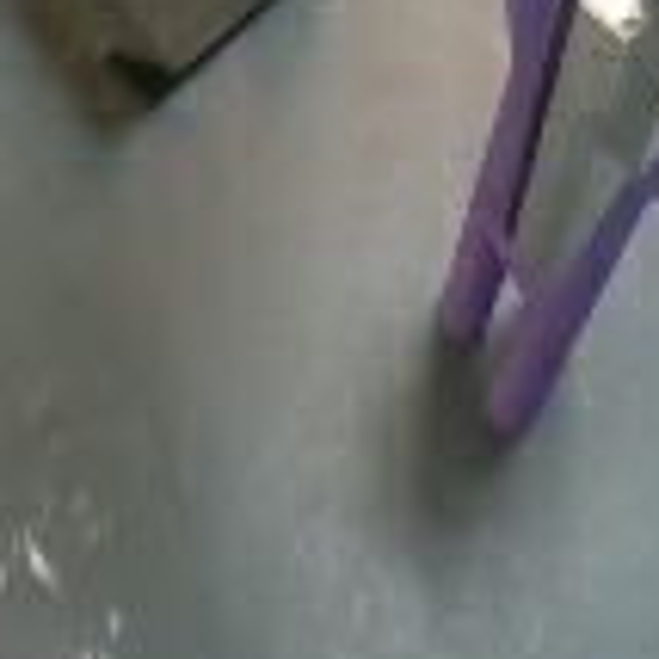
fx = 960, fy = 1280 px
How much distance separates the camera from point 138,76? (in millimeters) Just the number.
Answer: 331
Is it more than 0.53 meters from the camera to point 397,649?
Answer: no
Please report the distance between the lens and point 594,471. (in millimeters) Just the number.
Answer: 299
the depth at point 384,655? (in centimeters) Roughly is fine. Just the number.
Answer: 28
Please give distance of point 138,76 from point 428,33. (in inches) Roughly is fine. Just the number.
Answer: 4
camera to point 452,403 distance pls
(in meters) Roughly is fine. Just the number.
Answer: 0.30
